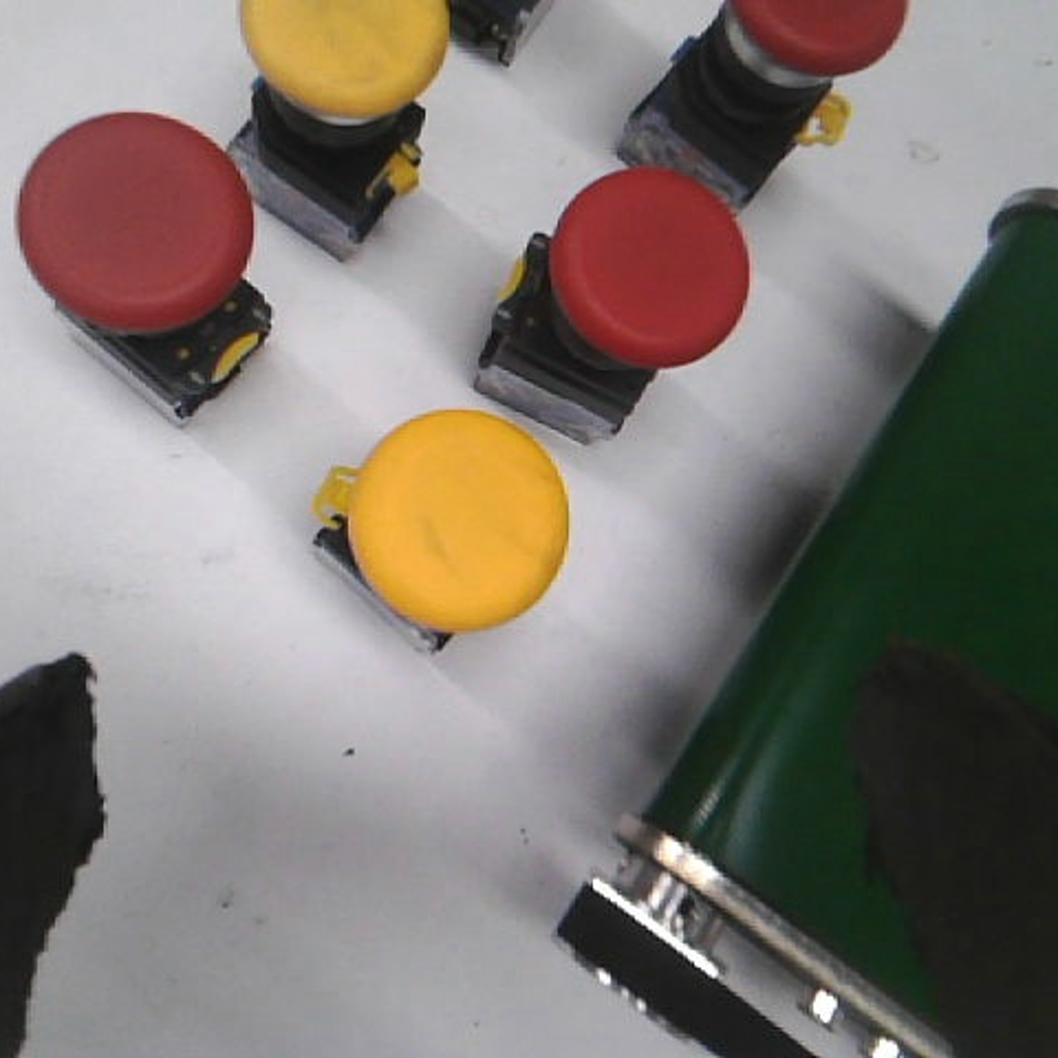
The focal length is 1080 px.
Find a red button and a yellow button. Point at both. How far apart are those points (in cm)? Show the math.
Red button: pixel (135, 208), depth: about 18.2 cm
Yellow button: pixel (459, 512), depth: about 18.5 cm
Gap across the image: about 7.5 cm
Depth gap = 18.5 - 18.2 = 0.3 cm
Straight-line distance = sqrt(gap across the image^2 + depth gap^2) = sqrt(7.5^2 + 0.3^2) = 7.5 cm
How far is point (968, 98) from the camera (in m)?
0.31
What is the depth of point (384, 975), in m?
0.24
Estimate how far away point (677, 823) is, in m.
0.19
